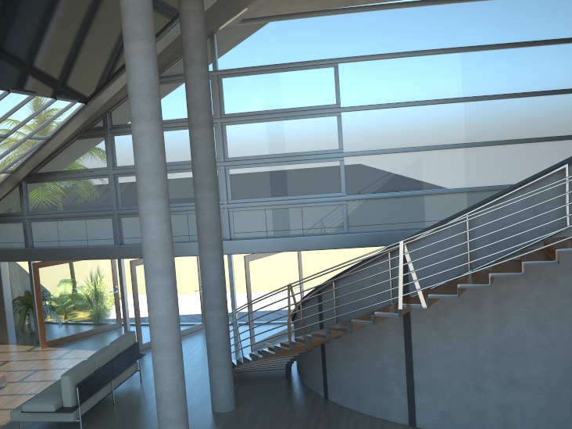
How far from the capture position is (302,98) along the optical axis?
14102mm

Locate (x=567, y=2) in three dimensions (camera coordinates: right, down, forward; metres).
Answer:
(5.43, -4.09, 13.89)

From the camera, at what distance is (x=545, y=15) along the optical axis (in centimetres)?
1390

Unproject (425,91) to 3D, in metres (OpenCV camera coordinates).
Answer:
(2.74, -2.43, 13.96)

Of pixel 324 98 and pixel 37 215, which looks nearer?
pixel 324 98

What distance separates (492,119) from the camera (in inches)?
551

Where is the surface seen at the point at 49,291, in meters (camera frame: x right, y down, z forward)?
(-5.41, 1.77, 15.54)

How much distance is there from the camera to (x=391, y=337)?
9764 millimetres

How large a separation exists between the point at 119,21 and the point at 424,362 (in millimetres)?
6880

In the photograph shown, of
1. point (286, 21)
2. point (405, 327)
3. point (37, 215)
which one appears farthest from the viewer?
point (37, 215)

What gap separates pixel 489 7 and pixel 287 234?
5951 millimetres

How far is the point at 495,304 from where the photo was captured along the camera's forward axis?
29.4 feet

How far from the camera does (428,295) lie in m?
8.12

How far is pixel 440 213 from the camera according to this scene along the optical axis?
14.1m

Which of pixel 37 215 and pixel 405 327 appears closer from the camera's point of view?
pixel 405 327

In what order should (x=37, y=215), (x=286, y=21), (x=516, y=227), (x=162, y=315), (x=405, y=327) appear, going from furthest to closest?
(x=37, y=215) → (x=286, y=21) → (x=405, y=327) → (x=516, y=227) → (x=162, y=315)

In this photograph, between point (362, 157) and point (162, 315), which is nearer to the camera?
point (162, 315)

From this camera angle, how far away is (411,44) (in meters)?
13.9

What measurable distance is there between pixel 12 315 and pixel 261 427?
874 cm

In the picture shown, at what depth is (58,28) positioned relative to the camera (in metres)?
9.77

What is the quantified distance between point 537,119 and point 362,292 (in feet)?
20.6

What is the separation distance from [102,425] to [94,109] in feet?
21.1

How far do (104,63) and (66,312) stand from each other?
6516mm
